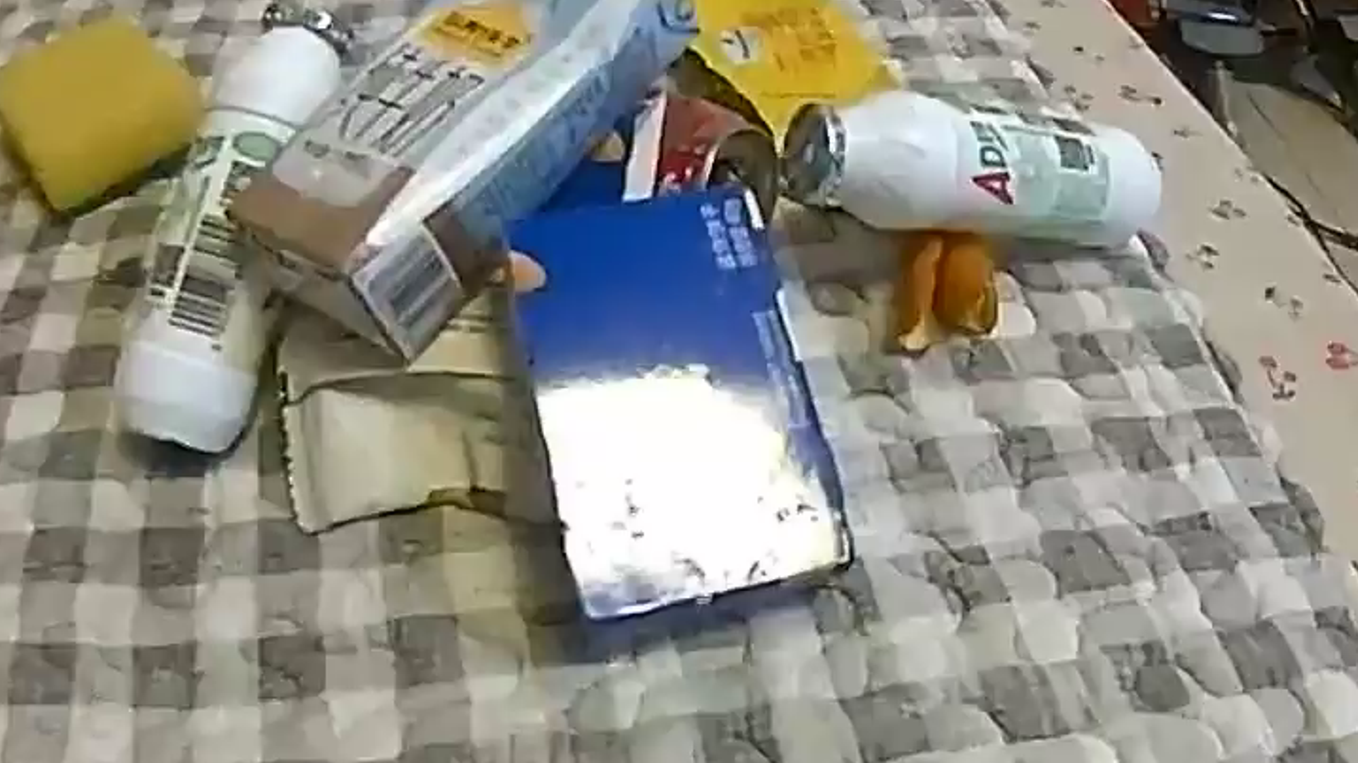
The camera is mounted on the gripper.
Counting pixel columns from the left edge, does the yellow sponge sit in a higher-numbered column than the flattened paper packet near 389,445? no
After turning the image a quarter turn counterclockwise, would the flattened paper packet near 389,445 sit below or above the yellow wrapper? below
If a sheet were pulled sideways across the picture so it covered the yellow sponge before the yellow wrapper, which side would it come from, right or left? left
